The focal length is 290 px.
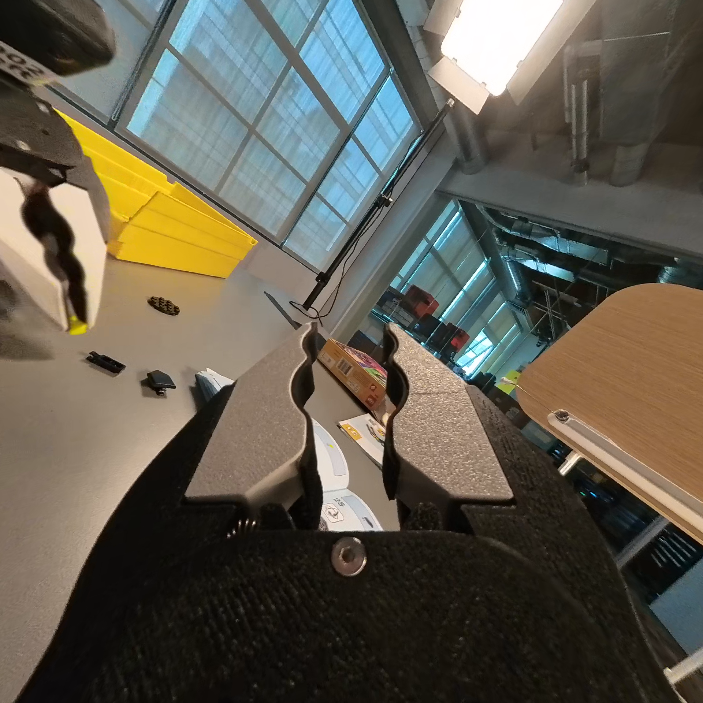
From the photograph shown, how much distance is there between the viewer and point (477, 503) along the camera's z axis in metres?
0.062

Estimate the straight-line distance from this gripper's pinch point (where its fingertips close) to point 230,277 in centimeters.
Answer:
59.2

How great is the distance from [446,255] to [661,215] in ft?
9.496

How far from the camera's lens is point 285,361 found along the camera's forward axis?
10.5 cm

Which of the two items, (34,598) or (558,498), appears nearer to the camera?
(558,498)

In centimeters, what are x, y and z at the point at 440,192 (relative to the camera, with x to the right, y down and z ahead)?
(107.3, -192.2, 356.3)

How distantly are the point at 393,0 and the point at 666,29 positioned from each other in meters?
2.039

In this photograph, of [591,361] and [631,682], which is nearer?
[631,682]

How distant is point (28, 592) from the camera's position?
0.327 feet

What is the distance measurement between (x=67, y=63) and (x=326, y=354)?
1.373 ft

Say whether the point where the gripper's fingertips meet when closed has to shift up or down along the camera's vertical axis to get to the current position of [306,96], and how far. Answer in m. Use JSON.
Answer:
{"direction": "up", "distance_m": 2.282}

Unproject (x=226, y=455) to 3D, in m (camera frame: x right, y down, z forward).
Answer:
(-0.031, 0.025, 0.072)

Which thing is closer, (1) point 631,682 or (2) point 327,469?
(1) point 631,682

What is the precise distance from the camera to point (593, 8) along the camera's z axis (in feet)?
5.670

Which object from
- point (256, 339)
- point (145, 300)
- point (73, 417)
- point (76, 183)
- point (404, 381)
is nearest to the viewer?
point (404, 381)

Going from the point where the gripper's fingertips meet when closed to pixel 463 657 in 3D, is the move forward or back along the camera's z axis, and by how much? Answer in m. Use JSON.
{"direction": "back", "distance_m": 0.113}

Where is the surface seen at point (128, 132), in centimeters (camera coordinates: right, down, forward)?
(-161.2, -158.5, 213.4)

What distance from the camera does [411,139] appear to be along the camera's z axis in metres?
3.457

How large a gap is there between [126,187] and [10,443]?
56.2cm

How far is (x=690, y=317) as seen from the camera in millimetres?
324

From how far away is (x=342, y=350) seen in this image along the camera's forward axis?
1.706 ft

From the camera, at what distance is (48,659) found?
4.3 centimetres

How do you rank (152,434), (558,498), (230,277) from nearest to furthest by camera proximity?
(558,498) → (152,434) → (230,277)

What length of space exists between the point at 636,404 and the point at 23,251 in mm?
509

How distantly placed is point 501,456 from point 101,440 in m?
0.195

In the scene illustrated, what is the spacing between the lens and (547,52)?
27.70 inches

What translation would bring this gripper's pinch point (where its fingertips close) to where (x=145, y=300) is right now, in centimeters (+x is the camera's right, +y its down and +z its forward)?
(-22.7, -4.3, 17.2)
